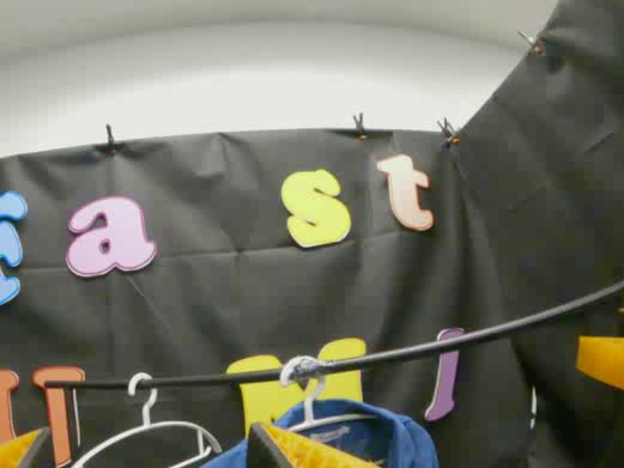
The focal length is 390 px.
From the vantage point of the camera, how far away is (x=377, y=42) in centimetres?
222.2

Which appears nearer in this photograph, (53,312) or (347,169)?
(53,312)

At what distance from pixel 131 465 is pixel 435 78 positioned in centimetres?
262.6

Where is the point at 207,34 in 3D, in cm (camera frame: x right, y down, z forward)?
(-47.7, -135.5, 194.1)

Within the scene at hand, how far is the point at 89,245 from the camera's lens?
755 millimetres

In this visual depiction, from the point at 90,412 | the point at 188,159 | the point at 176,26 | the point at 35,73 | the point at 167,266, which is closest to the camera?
the point at 90,412

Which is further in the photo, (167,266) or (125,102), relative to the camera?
(125,102)

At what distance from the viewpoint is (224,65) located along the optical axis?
1851mm

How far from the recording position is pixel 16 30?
4.852ft

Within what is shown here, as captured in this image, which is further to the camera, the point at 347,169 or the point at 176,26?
the point at 176,26

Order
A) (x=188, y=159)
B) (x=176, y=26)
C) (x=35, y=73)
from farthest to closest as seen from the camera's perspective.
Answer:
1. (x=176, y=26)
2. (x=35, y=73)
3. (x=188, y=159)

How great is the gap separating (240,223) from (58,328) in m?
0.51

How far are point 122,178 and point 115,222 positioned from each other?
0.497ft

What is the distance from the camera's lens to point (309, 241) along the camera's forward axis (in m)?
0.94

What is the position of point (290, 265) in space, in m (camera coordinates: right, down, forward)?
(-0.050, 0.083, 0.905)

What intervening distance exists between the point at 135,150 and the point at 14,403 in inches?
31.58

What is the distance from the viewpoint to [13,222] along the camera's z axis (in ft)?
2.34

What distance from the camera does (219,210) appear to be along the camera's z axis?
91.4 centimetres

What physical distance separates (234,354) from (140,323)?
0.22m

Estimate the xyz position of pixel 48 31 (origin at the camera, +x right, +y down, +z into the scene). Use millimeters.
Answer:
(-1390, -1483, 1612)

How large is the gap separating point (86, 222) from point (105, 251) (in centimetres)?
10.6

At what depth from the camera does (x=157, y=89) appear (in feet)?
5.60

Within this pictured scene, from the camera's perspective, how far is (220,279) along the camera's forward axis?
833 mm
